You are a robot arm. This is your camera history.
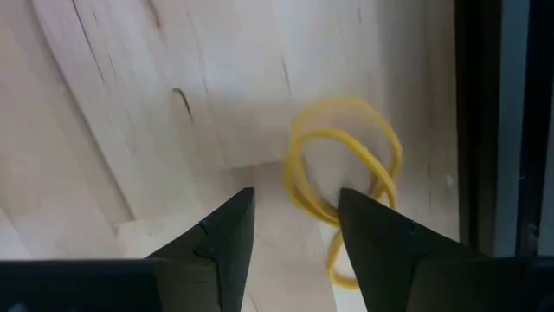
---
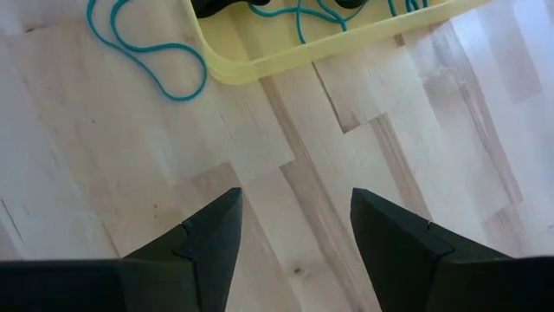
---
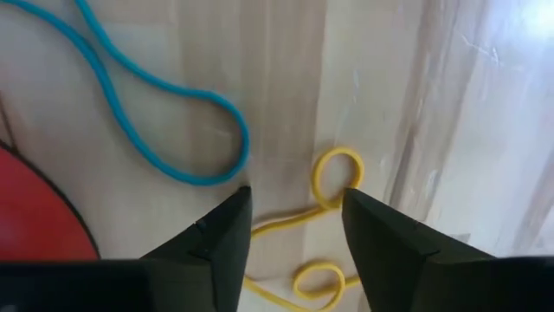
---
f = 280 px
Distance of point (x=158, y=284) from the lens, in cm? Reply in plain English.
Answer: Depth: 3.7 centimetres.
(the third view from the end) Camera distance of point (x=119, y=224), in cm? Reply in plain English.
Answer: The depth is 11.2 centimetres.
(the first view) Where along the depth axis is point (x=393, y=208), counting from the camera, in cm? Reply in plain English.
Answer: About 10.0 centimetres.
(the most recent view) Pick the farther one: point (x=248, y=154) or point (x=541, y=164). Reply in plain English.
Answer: Point (x=541, y=164) sits farther back.
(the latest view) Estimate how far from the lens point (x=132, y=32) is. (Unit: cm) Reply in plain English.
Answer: Approximately 7.1 centimetres.
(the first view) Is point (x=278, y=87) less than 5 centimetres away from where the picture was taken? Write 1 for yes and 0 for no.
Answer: 0
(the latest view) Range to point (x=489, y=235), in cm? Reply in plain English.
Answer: About 13.8 centimetres.
